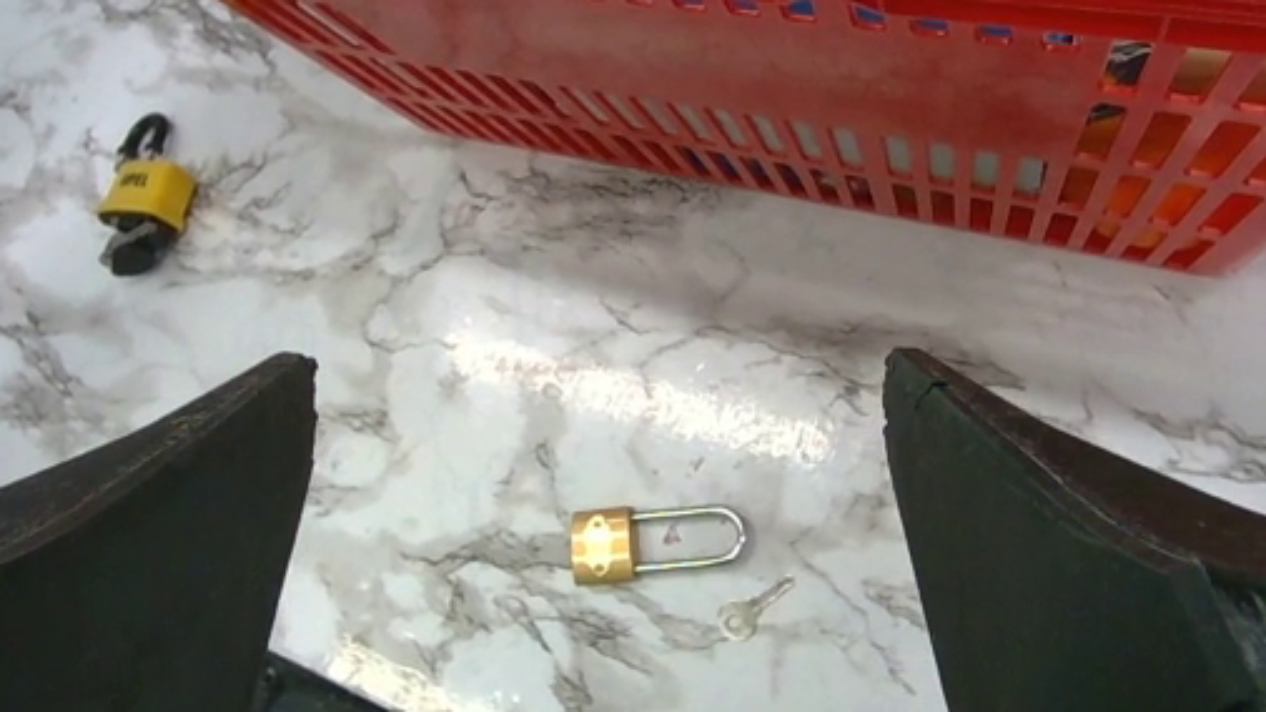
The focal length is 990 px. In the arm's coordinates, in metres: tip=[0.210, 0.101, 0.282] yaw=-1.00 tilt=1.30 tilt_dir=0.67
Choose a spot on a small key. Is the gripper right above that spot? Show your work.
Small key: at (738, 617)
Spot straight below the gripper: (840, 552)
Offset right in the image ≈ -0.042 m
Offset up in the image ≈ -0.023 m
Image right, in the arm's axes = (cos(yaw), sin(yaw)) = (cos(-1.00), sin(-1.00)) = (0.540, -0.841)
Image up, in the arm's axes = (-sin(yaw), cos(yaw)) = (0.841, 0.540)
Move = offset right * image right + offset up * image up = -0.042 * (0.540, -0.841) + (-0.023) * (0.841, 0.540) = (-0.042, 0.023) m
Target = tip + move = (0.210, 0.101) + (-0.042, 0.023) = (0.168, 0.124) m
Length of the move = sqrt((-0.042)^2 + 0.023^2) = 0.048 m
Lined up (within 0.02 m)? 0.048 >= 0.02, so no
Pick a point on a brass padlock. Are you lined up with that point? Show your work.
Brass padlock: at (605, 535)
Spot straight below the gripper: (840, 552)
Offset right in the image ≈ -0.094 m
Offset up in the image ≈ 0.009 m
Image right, in the arm's axes = (cos(yaw), sin(yaw)) = (cos(-1.00), sin(-1.00)) = (0.540, -0.841)
Image up, in the arm's axes = (-sin(yaw), cos(yaw)) = (0.841, 0.540)
Move = offset right * image right + offset up * image up = -0.094 * (0.540, -0.841) + 0.009 * (0.841, 0.540) = (-0.043, 0.084) m
Target = tip + move = (0.210, 0.101) + (-0.043, 0.084) = (0.167, 0.185) m
Length of the move = sqrt((-0.043)^2 + 0.084^2) = 0.094 m
Lined up (within 0.02 m)? 0.094 >= 0.02, so no
